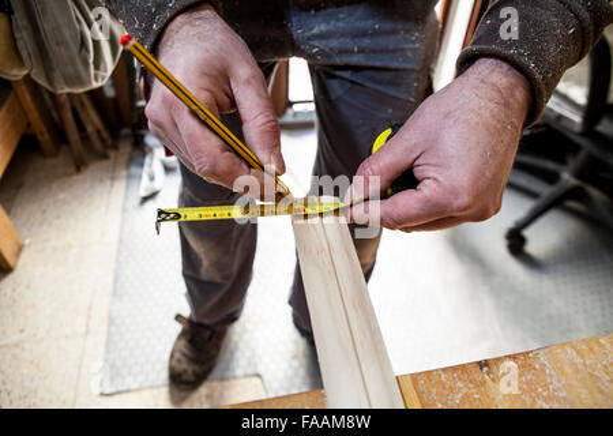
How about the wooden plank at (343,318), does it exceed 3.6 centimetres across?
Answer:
yes
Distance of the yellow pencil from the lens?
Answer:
approx. 36 centimetres
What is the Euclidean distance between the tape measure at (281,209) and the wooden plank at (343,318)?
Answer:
approx. 12 centimetres
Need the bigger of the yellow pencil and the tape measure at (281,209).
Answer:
the tape measure
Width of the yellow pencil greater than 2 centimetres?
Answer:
no
